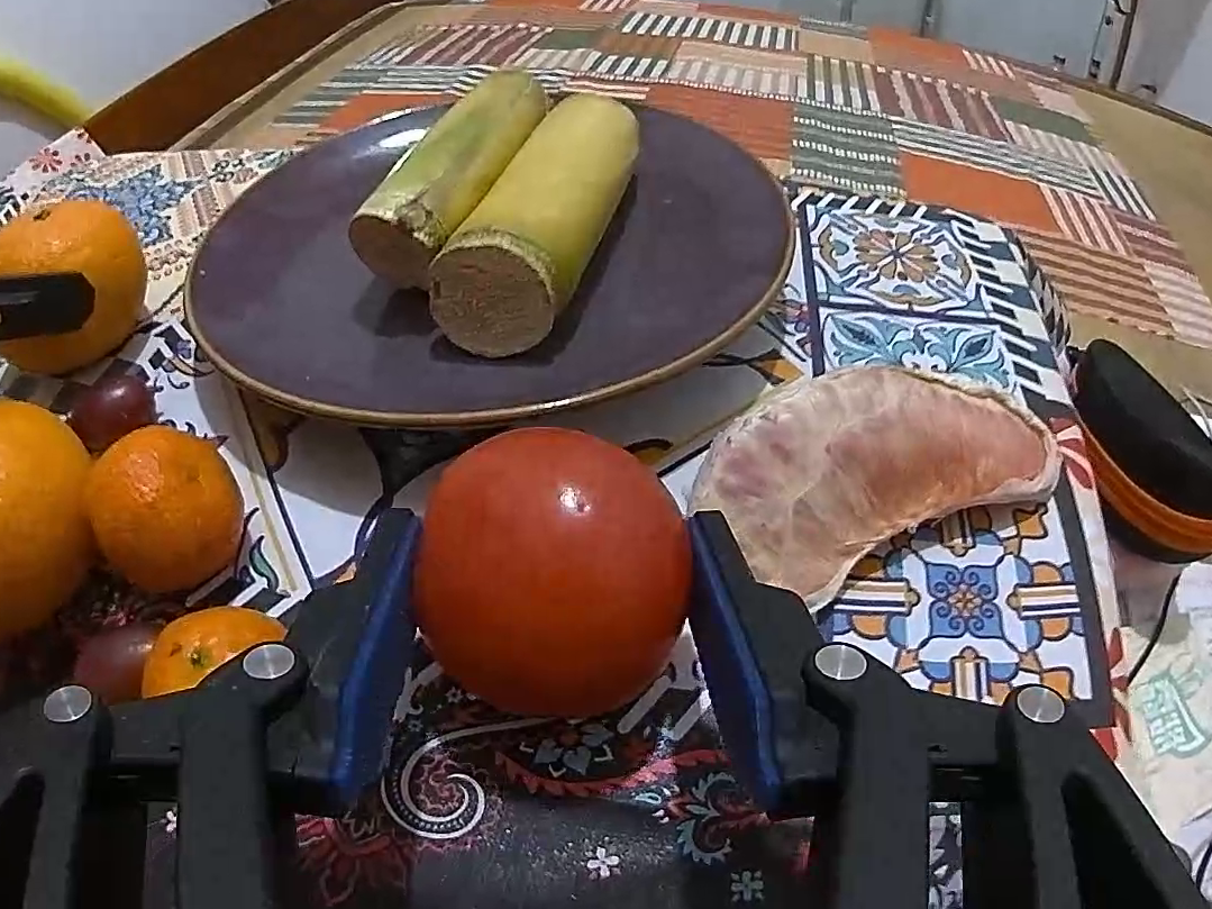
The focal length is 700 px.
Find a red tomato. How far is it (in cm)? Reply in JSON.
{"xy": [552, 582], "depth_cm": 9.3}
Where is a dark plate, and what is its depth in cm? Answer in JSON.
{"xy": [694, 253], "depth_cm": 20.6}
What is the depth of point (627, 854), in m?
0.100
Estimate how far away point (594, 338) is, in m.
0.183
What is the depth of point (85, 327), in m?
0.189
